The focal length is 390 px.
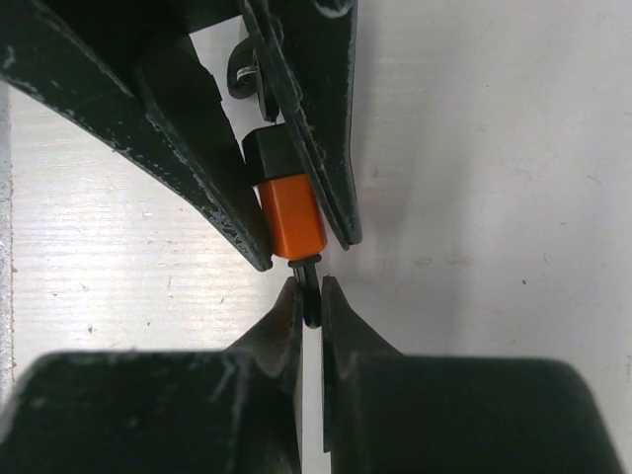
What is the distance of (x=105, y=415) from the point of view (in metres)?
0.031

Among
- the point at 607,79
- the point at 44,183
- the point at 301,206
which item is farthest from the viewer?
the point at 44,183

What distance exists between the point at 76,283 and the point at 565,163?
8.49 inches

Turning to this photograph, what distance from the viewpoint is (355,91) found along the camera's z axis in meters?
0.158

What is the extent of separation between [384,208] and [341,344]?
8.6 cm

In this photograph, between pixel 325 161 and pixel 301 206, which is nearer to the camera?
pixel 325 161

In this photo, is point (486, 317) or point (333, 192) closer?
point (333, 192)

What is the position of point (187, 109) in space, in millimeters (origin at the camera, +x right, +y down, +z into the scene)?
(-31, -31, 90)

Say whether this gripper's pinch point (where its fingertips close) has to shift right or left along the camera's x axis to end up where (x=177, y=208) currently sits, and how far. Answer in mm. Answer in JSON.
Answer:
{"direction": "left", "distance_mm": 60}

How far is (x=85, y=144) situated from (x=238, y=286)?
9.6 cm

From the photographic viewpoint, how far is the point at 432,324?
0.514 ft

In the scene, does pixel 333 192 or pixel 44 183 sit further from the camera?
pixel 44 183

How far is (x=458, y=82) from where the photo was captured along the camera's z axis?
153 mm

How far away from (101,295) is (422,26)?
18.1 cm

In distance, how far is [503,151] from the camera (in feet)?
0.496

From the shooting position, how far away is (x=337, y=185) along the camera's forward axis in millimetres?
100

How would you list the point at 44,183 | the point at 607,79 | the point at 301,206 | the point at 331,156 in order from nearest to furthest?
the point at 331,156
the point at 301,206
the point at 607,79
the point at 44,183

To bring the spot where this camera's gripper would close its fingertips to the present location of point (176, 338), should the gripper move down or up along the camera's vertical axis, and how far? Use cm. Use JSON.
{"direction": "down", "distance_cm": 2.6}

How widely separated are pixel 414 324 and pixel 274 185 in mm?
84

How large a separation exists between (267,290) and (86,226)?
8.9 centimetres

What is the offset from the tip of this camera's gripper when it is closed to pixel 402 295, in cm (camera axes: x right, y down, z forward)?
(3.6, 0.5, 0.8)

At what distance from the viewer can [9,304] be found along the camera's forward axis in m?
0.183

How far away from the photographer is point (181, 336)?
170mm

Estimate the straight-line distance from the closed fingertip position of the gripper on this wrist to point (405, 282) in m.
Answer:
0.038

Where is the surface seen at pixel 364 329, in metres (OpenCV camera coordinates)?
(0.011, 0.022, 0.092)

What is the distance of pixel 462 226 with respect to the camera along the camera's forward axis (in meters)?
0.154

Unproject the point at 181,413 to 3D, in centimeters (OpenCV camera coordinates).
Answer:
(-1.1, 1.4, 3.1)
